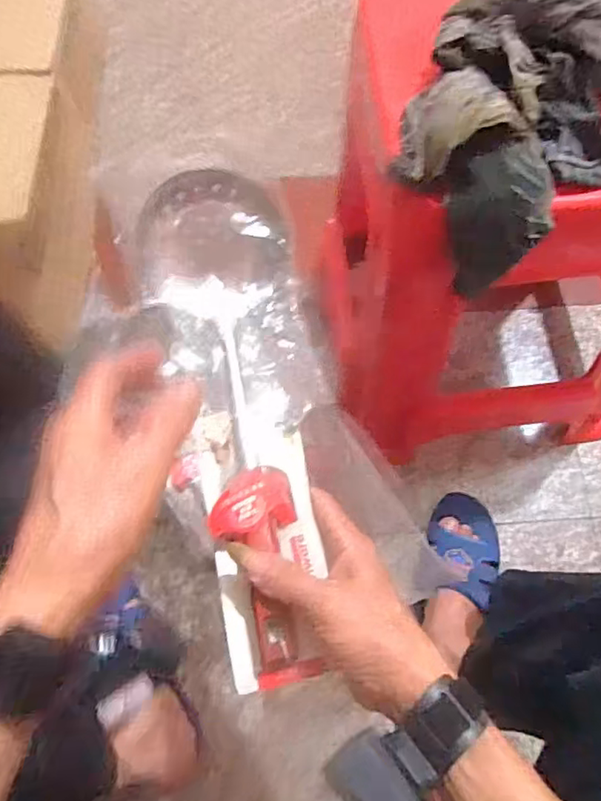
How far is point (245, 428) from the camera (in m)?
0.41
